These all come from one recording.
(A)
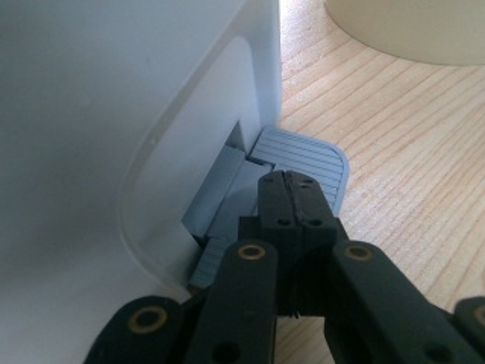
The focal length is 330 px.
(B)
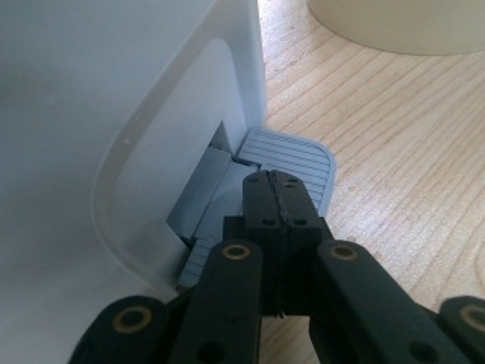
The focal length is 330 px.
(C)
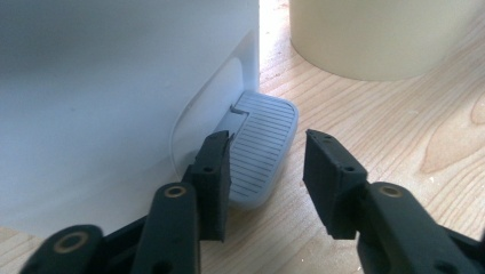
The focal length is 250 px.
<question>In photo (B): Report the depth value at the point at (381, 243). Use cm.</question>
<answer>I'd estimate 11.7 cm.</answer>
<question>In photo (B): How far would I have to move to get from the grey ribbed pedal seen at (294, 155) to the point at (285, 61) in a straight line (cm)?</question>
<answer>Estimated: 6.8 cm.</answer>
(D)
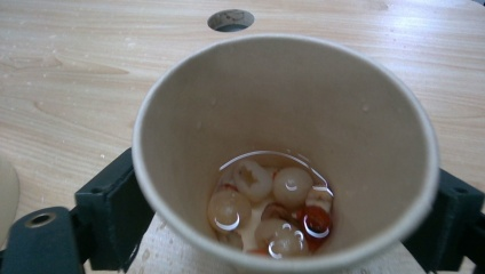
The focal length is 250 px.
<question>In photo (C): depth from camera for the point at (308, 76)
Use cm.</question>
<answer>Its depth is about 20.4 cm.</answer>
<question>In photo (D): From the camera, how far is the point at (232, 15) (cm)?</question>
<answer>Depth: 27.4 cm.</answer>
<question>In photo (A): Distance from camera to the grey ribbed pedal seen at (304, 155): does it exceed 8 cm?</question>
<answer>Yes</answer>
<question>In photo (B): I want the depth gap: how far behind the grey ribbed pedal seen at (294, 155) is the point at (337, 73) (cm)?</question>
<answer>Depth difference is 3.0 cm.</answer>
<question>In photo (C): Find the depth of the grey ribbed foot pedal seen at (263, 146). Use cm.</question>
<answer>The depth is 13.6 cm.</answer>
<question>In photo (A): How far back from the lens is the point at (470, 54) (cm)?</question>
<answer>I'd estimate 14.9 cm.</answer>
